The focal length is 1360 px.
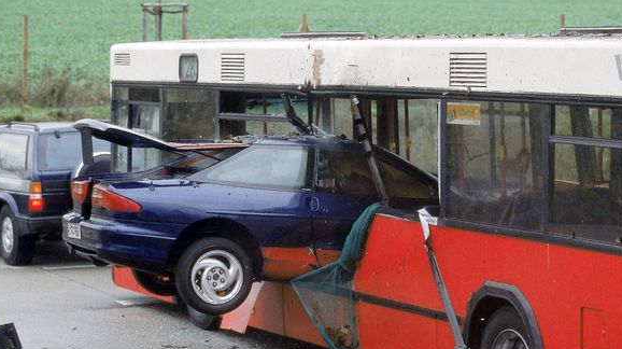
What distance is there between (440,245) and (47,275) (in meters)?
8.43

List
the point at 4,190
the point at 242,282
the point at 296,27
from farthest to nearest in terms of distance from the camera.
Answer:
the point at 296,27 → the point at 4,190 → the point at 242,282

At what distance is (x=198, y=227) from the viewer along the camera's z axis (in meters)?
10.8

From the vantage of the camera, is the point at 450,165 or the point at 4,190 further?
the point at 4,190

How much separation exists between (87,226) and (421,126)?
2.82 meters

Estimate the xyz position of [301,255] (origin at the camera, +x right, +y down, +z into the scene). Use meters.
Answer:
(-0.07, 0.64, 10.75)

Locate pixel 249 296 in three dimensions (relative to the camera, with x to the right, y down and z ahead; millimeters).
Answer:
(-534, 1055, 11803)

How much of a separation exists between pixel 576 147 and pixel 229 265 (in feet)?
11.8

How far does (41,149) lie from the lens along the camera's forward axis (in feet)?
57.9

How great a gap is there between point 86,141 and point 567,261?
4.93 m

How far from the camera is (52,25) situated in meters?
66.8

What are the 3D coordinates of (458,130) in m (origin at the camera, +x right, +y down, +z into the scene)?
(1.00, -0.30, 9.24)

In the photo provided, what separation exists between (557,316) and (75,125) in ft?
16.1

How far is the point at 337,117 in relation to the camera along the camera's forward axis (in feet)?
37.7

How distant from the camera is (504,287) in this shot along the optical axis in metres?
8.57

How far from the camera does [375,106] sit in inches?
439

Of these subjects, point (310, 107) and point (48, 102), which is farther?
point (48, 102)

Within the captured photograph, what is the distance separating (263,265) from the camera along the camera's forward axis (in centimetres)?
1083

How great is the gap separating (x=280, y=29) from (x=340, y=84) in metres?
50.8

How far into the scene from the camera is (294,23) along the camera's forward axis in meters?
65.5

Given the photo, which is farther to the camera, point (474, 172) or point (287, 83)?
point (287, 83)

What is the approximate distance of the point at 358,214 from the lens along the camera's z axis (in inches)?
420

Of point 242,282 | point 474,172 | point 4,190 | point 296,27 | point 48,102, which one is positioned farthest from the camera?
point 296,27
